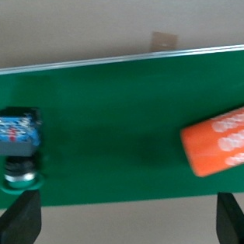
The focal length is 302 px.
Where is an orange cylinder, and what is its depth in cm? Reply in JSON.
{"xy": [235, 138], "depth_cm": 25.6}
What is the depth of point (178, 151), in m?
0.29
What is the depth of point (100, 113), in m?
0.29
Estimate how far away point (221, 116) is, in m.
0.27
